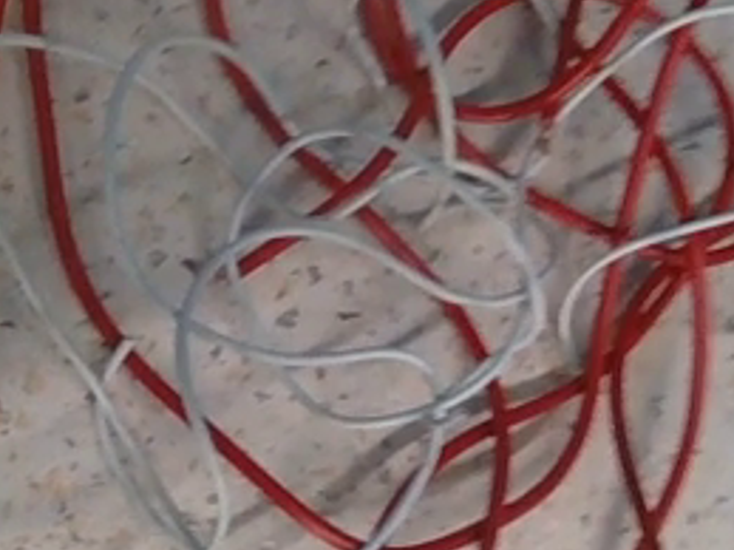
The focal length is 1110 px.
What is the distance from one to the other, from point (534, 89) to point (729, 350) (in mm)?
69

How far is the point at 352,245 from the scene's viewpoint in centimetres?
20.8

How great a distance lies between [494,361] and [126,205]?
0.234 ft

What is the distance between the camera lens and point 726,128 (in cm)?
23.8

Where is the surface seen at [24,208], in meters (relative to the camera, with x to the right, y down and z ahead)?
(-0.060, -0.012, 0.188)

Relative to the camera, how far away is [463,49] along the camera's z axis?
0.22 meters

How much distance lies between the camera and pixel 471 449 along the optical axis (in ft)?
0.71

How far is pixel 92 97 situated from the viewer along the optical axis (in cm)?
19.4

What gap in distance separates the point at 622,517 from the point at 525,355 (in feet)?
0.13

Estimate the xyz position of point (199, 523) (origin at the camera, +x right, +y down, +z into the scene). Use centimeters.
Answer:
(-3.0, 4.4, 19.4)

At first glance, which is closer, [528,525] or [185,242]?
[185,242]

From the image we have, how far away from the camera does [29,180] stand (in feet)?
0.62

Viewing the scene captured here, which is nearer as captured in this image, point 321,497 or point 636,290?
point 321,497

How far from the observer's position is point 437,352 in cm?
21.5

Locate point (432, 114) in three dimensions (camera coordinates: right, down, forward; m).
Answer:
(0.012, -0.031, 0.216)

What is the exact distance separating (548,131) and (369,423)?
0.07 m

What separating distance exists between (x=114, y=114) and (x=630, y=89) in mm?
109

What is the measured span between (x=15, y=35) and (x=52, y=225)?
1.34 inches

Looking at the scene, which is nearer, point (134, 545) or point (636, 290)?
point (134, 545)

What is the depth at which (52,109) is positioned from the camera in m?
0.19

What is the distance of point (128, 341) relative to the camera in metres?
0.19
